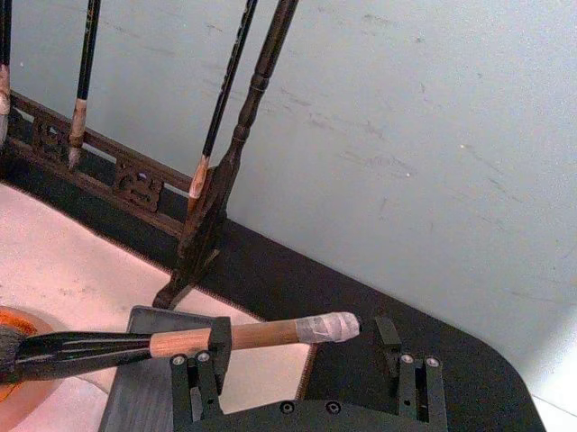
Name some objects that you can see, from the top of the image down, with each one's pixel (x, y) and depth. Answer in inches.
- hanging thin paintbrush: [77, 131]; 12.0 in
- hanging thin paintbrush: [197, 183]; 11.4 in
- dark wooden brush rack: [139, 185]; 12.7 in
- pink felt mat: [53, 267]; 12.2 in
- dark gray rectangular tray: [140, 395]; 7.9 in
- orange bowl: [17, 401]; 8.0 in

